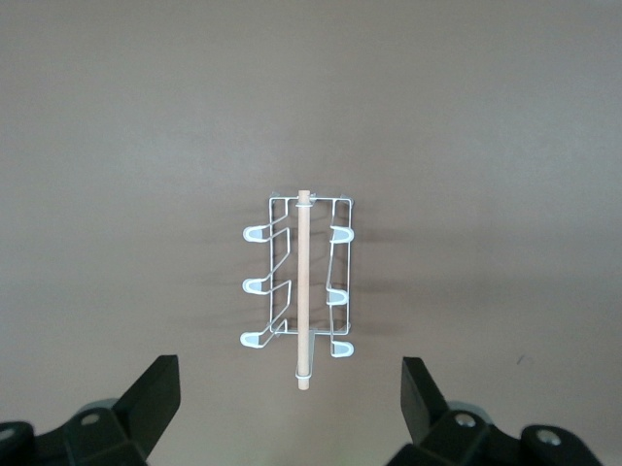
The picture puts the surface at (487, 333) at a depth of 0.636 meters.
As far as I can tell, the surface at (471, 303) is 0.631 meters from the camera.
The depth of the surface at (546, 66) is 0.579 meters.
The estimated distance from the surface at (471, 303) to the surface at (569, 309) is 0.162 meters.
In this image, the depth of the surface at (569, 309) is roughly 0.625 meters.
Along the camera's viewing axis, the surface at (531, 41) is 0.576 meters out.
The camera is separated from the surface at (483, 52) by 0.581 meters.
